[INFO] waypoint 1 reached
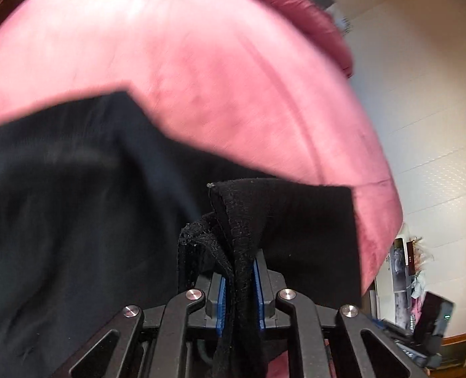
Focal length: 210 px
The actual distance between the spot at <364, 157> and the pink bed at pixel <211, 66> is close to 53.9 cm.
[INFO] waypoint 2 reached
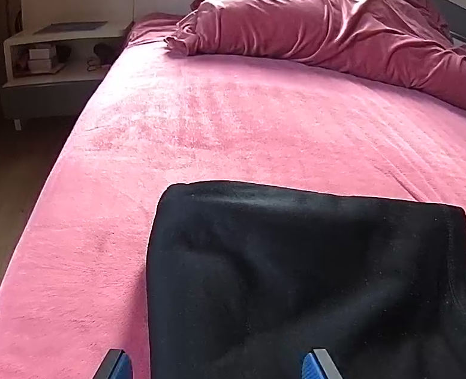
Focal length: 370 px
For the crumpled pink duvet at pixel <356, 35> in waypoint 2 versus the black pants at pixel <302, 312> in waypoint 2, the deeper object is the crumpled pink duvet.
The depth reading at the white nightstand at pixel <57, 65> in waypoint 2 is 142.7 cm.
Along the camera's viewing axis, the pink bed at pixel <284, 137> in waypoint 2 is 55.9 cm out.
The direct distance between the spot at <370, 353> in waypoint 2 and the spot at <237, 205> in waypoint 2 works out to 14.1 cm.
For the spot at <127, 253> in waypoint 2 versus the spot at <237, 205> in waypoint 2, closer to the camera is the spot at <237, 205> in waypoint 2.
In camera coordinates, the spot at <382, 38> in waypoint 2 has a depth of 98.2 cm.
